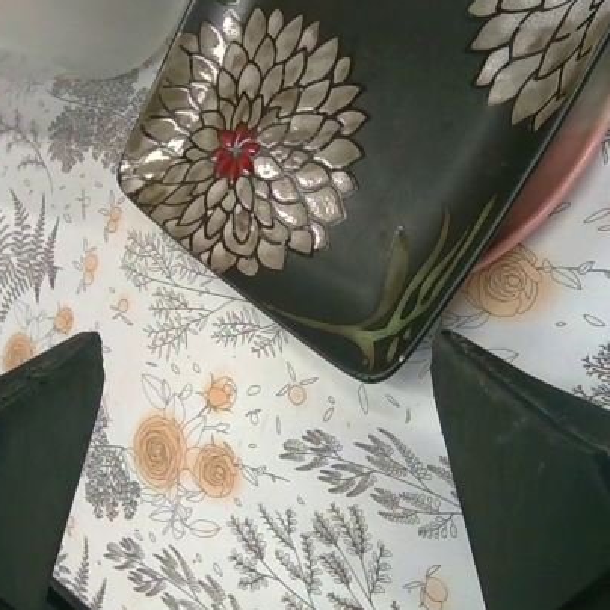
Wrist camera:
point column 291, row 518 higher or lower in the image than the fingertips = lower
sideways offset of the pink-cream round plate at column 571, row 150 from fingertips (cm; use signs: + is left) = -10.9
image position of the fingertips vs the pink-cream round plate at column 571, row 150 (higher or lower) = lower
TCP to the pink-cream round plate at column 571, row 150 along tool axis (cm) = 8.9
